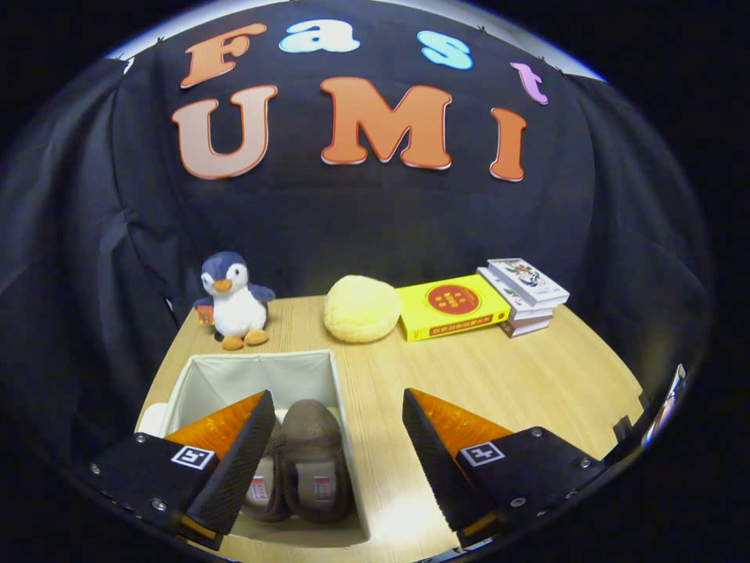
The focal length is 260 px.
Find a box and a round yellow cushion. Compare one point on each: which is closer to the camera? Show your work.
Box: at (223, 378), depth ≈ 30.6 cm
Round yellow cushion: at (361, 315), depth ≈ 49.8 cm
Comparison: 30.6 < 49.8
Closer: box
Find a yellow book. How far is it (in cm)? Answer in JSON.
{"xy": [451, 306], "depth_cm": 57.0}
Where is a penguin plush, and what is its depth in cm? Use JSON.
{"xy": [240, 298], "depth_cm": 51.1}
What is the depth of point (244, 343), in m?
0.55
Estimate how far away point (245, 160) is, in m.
0.58
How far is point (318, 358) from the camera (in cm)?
30.2
